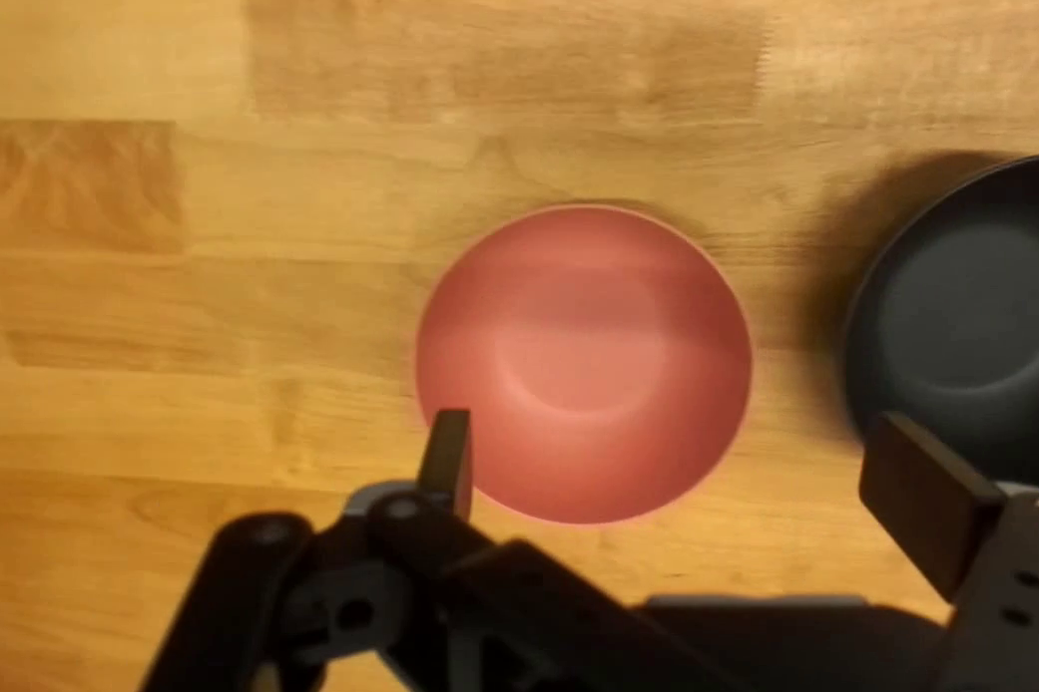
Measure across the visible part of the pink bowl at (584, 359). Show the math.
True size: about 17.7 cm
Opposite edges: (490, 235), (682, 495)
Size in pixels = sqrt((682 - 490)^2 + (495 - 235)^2) = 323 px
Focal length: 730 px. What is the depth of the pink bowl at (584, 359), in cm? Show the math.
Distance from the camera = focal length * true size / size in pixels = 730 * 17.7 / 323 = 40.0 cm
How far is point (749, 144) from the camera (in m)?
0.384
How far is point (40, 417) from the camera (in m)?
0.489
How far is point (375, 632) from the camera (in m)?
0.115
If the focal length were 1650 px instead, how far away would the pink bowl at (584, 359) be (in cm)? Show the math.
Distance from the camera = focal length * true size / size in pixels = 1650 * 17.7 / 323 = 90.4 cm
